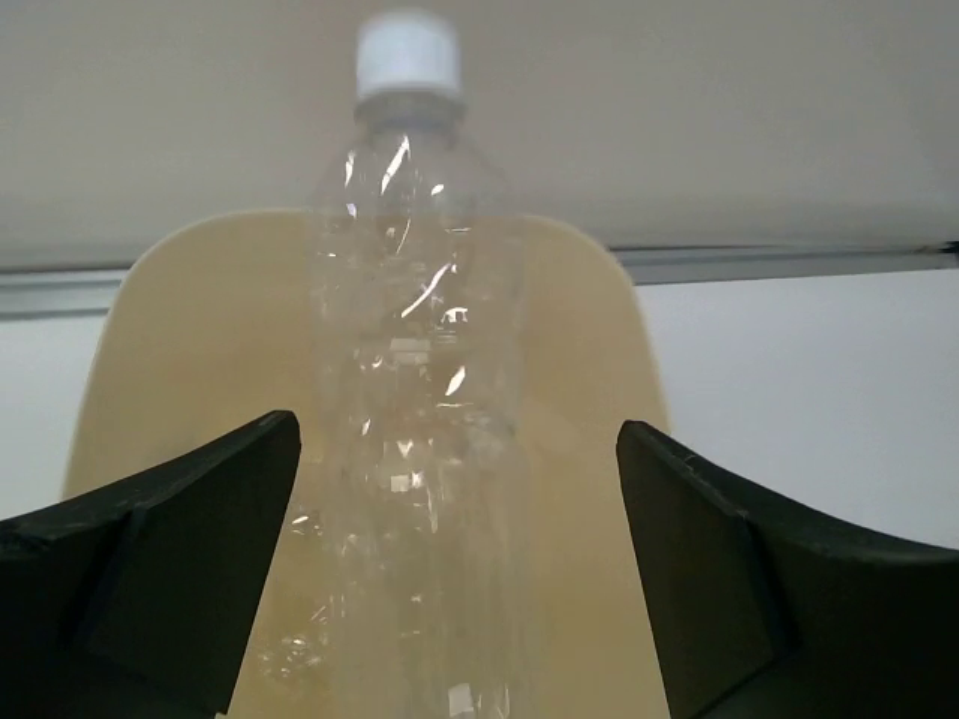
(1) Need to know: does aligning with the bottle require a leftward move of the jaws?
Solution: Yes
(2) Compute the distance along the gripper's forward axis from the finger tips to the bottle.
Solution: 12.3 cm
